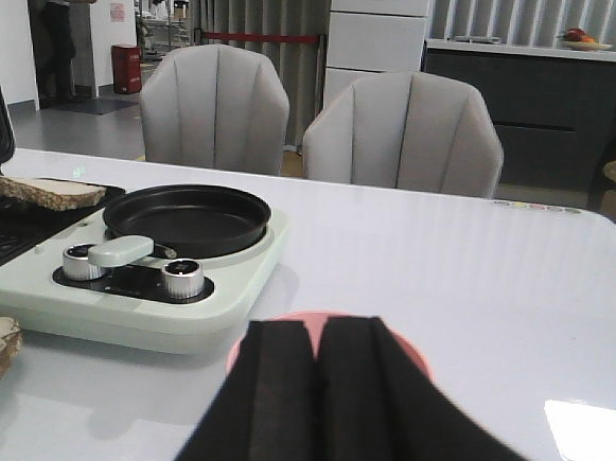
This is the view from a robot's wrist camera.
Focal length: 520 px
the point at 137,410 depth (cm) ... 38
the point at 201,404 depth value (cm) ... 38
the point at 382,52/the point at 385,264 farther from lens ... point at 382,52
